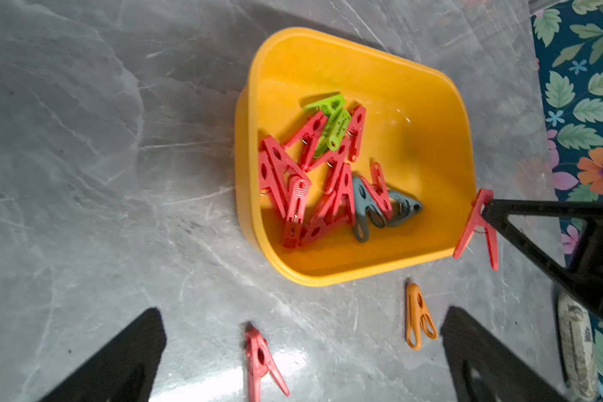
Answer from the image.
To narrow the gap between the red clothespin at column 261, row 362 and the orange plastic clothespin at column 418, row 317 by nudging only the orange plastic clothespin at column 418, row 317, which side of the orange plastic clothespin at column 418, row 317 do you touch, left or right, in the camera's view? right
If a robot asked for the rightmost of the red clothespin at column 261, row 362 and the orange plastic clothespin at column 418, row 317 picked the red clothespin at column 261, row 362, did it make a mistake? yes
